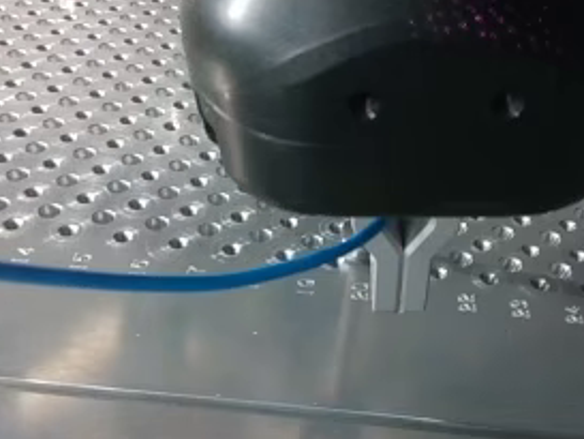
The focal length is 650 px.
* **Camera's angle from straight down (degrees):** 51 degrees
